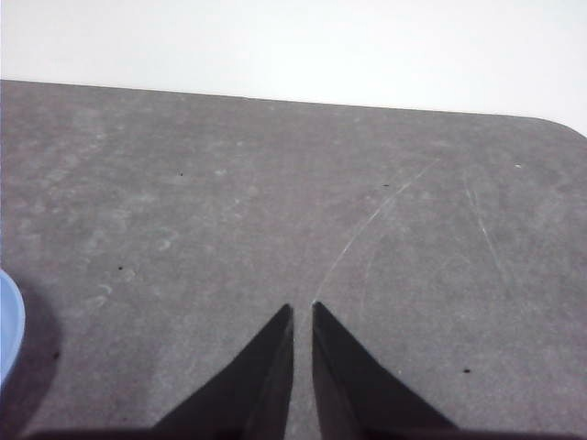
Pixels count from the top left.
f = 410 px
Relative to where the hand is now, is the blue plate @ column 8, row 333 left or right? Tell me briefly. Left.
In the picture from the camera on the wrist, what's the up/down difference between the blue plate @ column 8, row 333 and the gripper's direction line? Answer in a sentence. Jog 7.5 cm down.
How far does the hand have to reach forward to get level with the blue plate @ column 8, row 333? Tell me briefly. Approximately 9.3 cm.
